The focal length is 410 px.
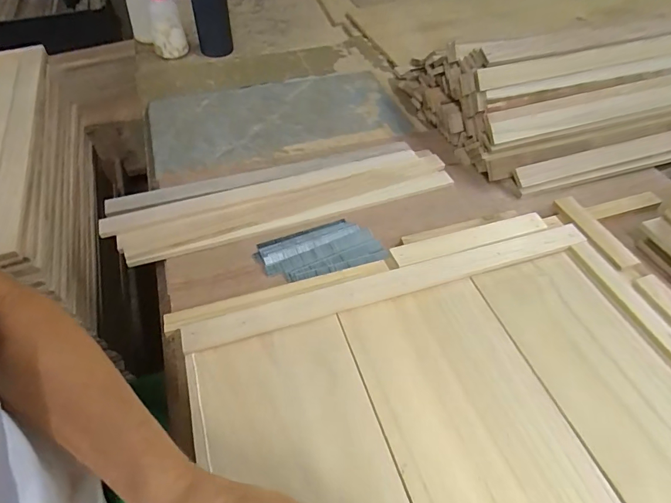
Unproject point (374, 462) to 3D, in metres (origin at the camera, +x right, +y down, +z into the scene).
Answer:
(0.030, 0.168, 0.330)

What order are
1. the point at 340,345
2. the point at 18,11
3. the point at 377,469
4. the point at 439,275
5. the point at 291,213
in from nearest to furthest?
the point at 377,469
the point at 340,345
the point at 439,275
the point at 291,213
the point at 18,11

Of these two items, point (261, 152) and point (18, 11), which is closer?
point (261, 152)

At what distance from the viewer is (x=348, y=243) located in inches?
19.14

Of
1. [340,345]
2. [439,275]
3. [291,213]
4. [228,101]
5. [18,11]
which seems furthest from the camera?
[18,11]

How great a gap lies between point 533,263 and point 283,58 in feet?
2.03

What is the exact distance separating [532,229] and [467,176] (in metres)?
0.13

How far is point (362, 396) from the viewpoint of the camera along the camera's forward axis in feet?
1.20

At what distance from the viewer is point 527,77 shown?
55.5cm

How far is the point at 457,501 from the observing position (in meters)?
0.32

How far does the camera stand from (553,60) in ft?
1.85

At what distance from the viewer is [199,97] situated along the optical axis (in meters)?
0.70

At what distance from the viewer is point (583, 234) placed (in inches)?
19.15

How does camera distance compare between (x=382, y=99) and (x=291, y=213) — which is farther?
(x=382, y=99)

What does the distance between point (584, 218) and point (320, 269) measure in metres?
0.32

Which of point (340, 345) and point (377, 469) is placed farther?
point (340, 345)

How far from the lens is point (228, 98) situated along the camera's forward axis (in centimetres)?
70.3

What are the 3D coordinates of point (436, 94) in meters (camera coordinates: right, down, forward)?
(0.155, -0.243, 0.645)

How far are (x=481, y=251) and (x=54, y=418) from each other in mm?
415

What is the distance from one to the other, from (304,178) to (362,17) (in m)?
0.55

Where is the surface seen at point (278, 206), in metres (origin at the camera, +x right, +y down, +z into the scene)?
(-0.072, -0.057, 0.514)

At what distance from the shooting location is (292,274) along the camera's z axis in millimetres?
456

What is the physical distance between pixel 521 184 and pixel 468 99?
5.32 inches
